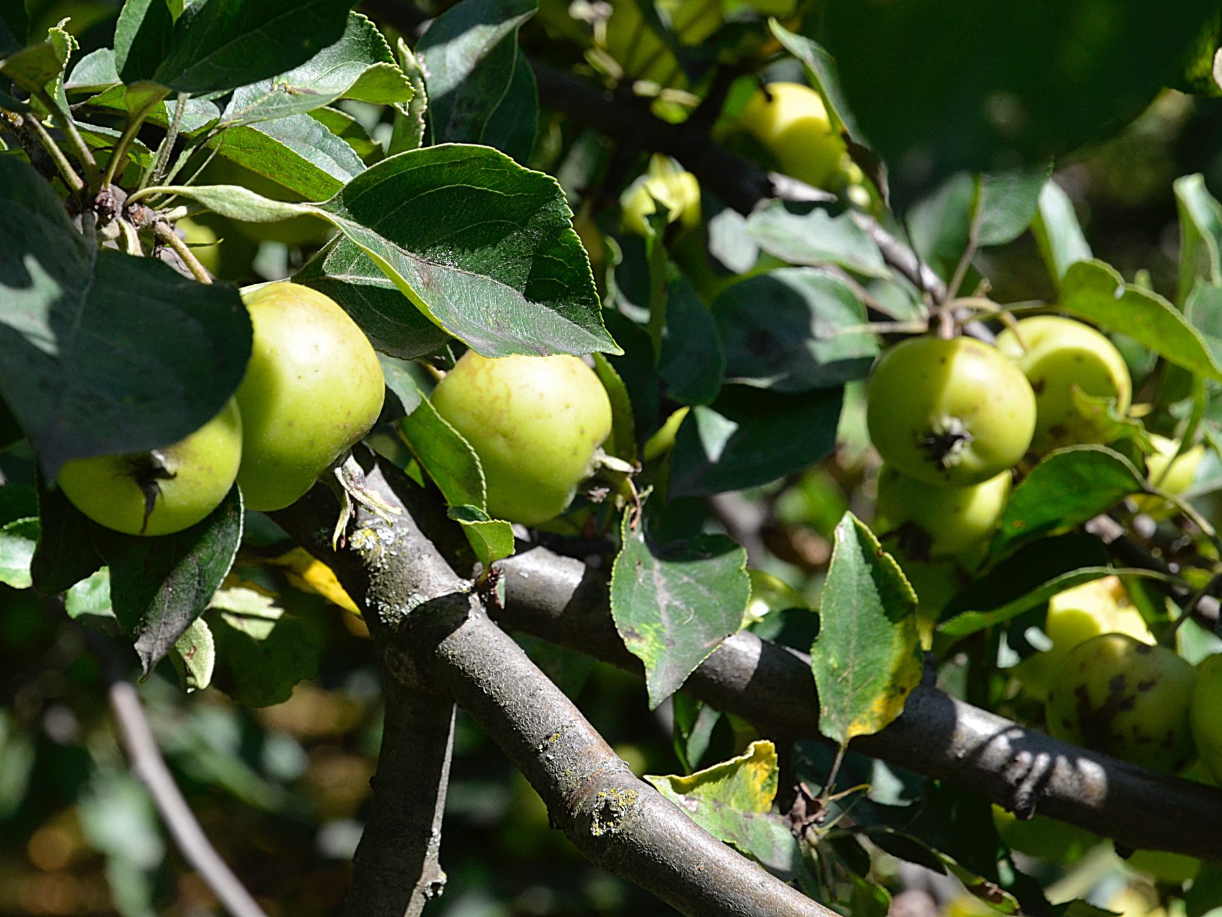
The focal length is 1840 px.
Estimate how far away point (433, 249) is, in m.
0.428
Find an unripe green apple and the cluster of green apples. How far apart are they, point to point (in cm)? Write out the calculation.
Unripe green apple: at (302, 392), depth ≈ 39.6 cm
Cluster of green apples: at (339, 412), depth ≈ 40.3 cm
Gap in the image plane ≈ 0.9 cm
Depth gap = 40.3 - 39.6 = 0.7 cm
Straight-line distance = √(gap in the image plane² + depth gap²) = √(0.9² + 0.7²) = 1.1 cm
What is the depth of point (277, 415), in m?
0.396
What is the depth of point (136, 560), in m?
0.417
